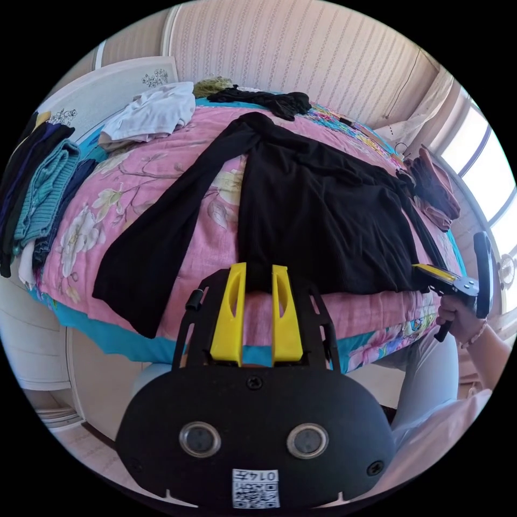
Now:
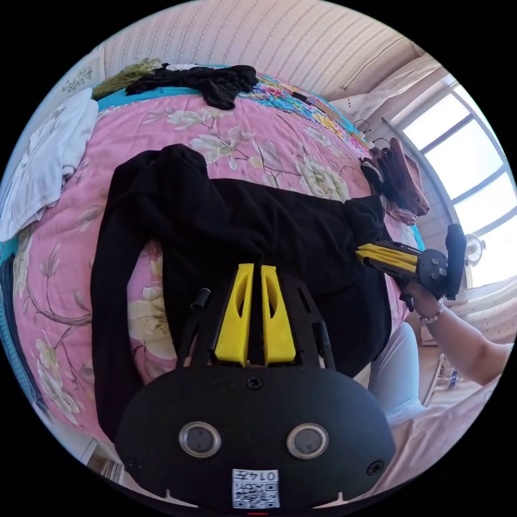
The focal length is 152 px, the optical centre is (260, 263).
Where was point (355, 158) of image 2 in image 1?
[392, 169]
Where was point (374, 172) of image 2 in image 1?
[407, 177]
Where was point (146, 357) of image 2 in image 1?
[214, 199]
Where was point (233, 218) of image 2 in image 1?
[295, 158]
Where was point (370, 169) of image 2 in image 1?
[404, 175]
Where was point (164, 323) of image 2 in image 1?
[239, 186]
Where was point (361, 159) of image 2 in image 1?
[397, 170]
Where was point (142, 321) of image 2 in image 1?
[224, 181]
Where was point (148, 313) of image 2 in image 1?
[230, 179]
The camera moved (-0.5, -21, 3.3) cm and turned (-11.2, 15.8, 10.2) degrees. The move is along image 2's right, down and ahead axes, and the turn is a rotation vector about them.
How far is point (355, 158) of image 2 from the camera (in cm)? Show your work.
Same point in image 1: (392, 169)
Lens distortion: too large to triangulate
Depth by eye ≈ 49.7 cm
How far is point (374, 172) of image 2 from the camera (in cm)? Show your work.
Same point in image 1: (407, 177)
Lens distortion: too large to triangulate
Depth by eye ≈ 44.7 cm
